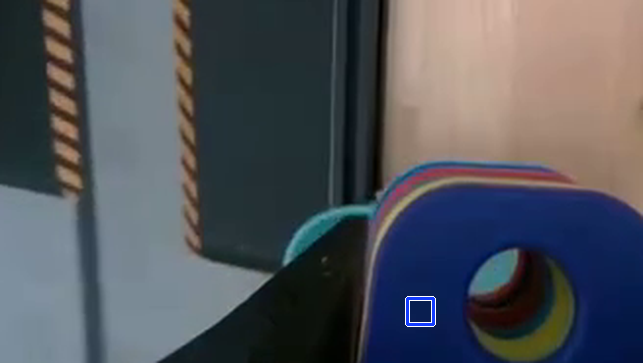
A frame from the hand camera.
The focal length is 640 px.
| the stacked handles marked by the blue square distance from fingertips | 5 centimeters. |
